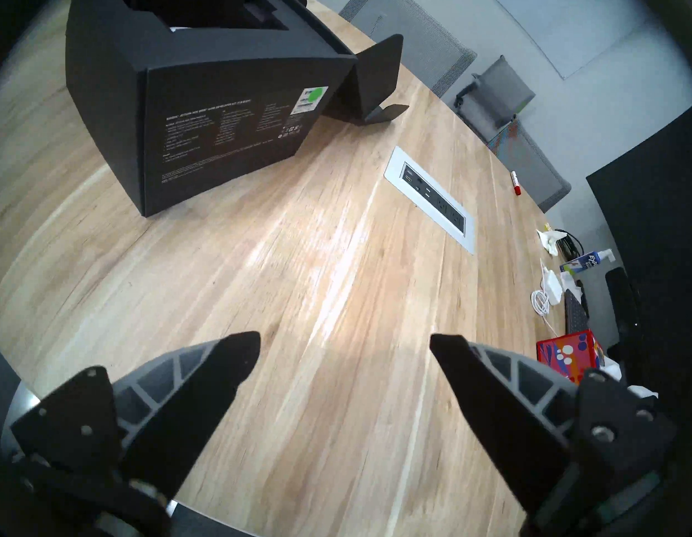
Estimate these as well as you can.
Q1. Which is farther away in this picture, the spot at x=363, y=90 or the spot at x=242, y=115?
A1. spot at x=363, y=90

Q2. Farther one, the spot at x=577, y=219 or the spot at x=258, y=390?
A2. spot at x=577, y=219

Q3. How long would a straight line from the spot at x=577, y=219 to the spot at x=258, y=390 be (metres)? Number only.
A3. 1.542

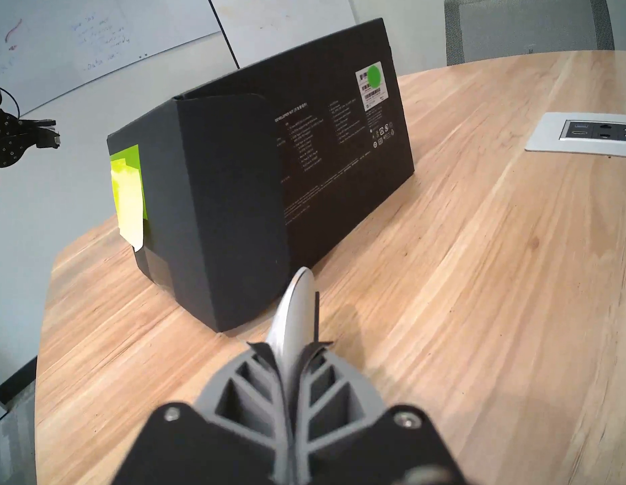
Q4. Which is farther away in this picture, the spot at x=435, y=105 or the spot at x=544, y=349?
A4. spot at x=435, y=105

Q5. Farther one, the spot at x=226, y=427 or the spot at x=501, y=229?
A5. spot at x=501, y=229

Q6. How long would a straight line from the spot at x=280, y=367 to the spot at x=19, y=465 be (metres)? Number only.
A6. 1.880

